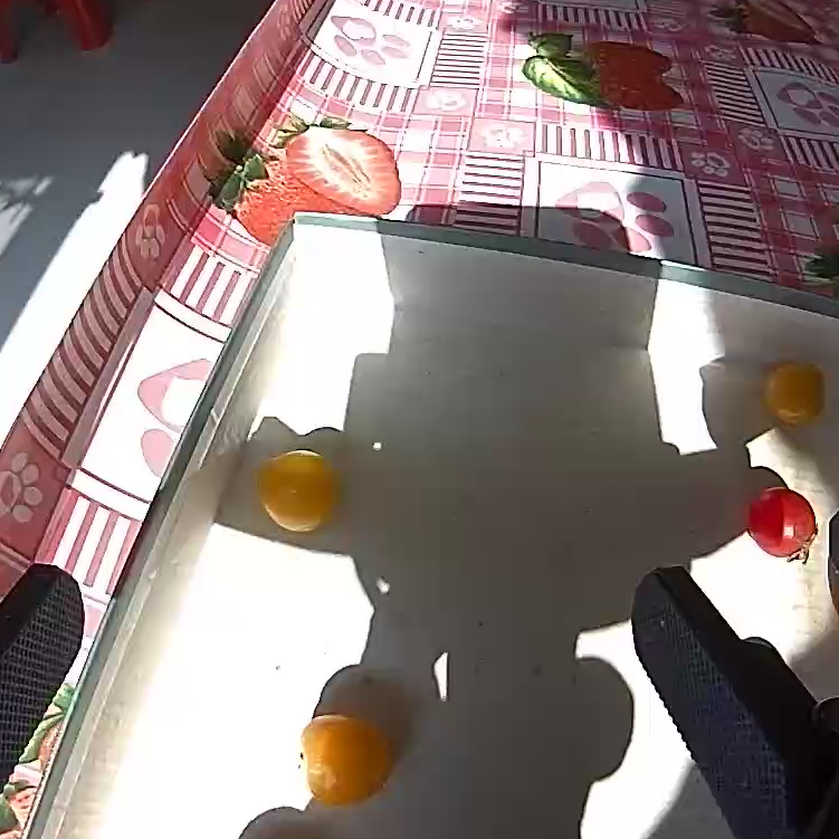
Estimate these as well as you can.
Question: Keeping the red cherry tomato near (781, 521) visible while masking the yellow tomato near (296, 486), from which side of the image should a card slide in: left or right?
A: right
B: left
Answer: B

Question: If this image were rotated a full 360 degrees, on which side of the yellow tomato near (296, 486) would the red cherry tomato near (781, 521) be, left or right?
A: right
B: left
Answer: A

